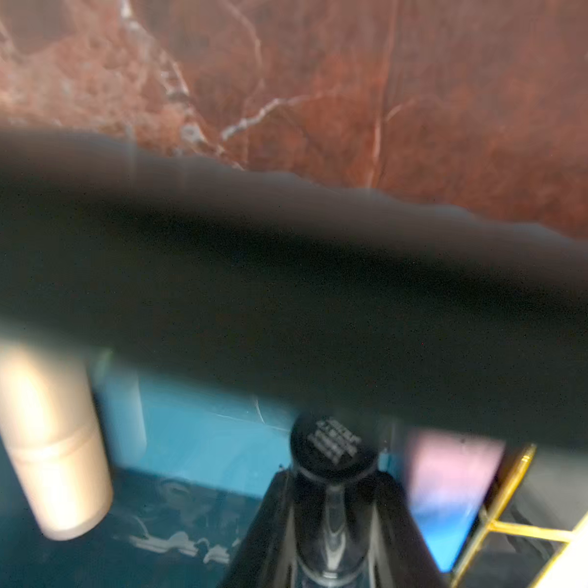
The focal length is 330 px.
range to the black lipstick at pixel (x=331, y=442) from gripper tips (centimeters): 2.7
